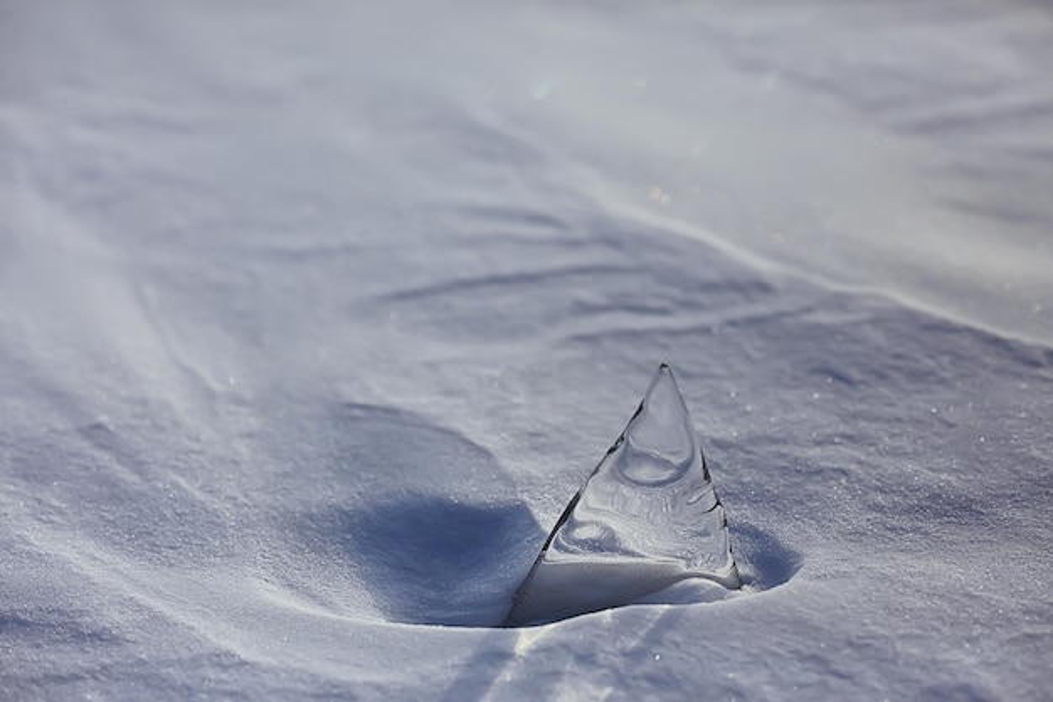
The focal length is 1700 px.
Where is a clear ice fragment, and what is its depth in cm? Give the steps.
Pixel: (633, 522)
Edge pixels: (525, 623), (697, 438)
Size in the image = √((697 − 525)² + (623 − 438)²) = 253 px
Actual size ≈ 16.0 cm
Distance = focal length × actual size ÷ size in the image = 1700 × 16.0 ÷ 253 = 107.5 cm
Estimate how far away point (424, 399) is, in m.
1.343
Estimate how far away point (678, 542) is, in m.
1.078
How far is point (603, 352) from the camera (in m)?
1.411
